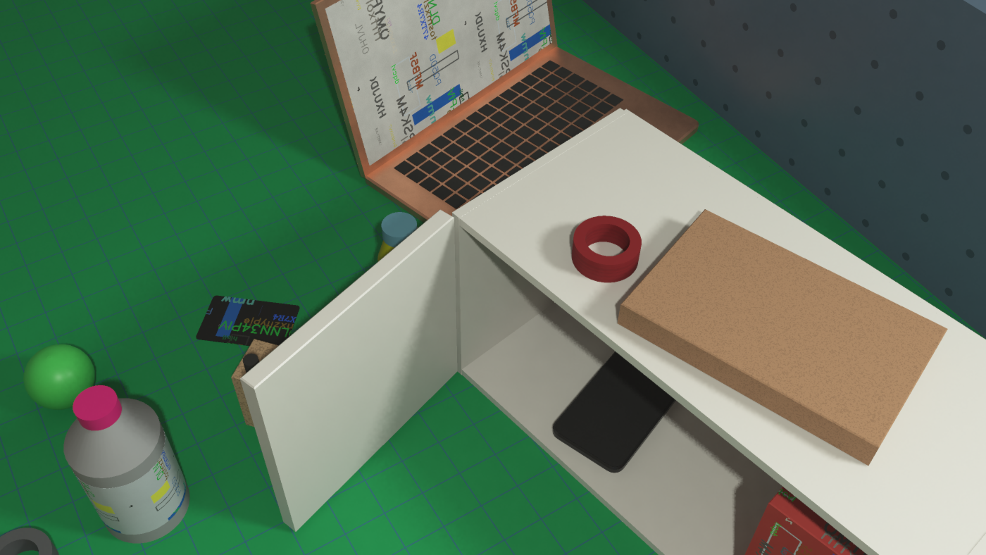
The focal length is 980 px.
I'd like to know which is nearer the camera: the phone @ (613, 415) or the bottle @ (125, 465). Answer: The bottle
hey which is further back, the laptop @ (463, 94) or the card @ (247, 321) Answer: The laptop
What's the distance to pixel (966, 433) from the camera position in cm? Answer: 62.3cm
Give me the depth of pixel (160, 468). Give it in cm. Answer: 73.8cm
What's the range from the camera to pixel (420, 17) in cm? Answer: 102.9cm
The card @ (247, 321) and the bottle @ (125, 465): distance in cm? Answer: 24.4cm
